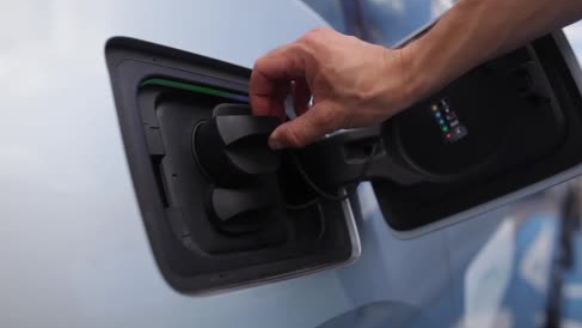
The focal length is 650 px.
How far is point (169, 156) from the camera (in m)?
0.527
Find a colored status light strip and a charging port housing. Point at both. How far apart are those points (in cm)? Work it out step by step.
Colored status light strip: at (194, 89), depth ≈ 56.1 cm
Charging port housing: at (191, 192), depth ≈ 53.6 cm
Offset across the image ≈ 8.7 cm
Depth offset = 56.1 - 53.6 = 2.5 cm
Distance = √(offset across the image² + depth offset²) = √(8.7² + 2.5²) = 9.1 cm
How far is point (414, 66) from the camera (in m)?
0.561
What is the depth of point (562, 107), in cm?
60.0
